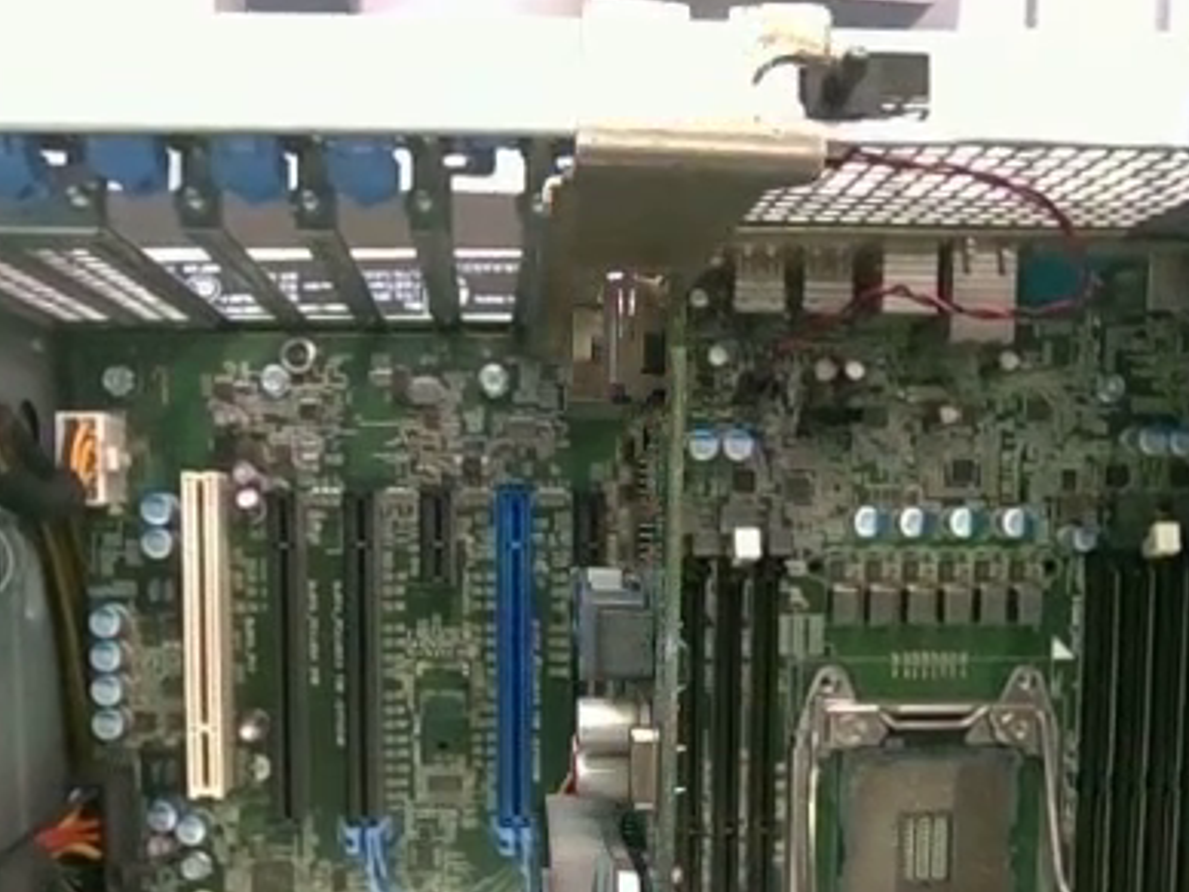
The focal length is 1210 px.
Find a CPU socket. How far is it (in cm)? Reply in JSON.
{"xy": [926, 890], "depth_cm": 33.9}
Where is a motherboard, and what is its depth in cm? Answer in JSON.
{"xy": [402, 562], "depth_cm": 32.8}
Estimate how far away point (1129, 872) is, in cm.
33.9
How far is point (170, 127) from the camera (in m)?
0.17
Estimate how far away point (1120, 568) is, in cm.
33.3
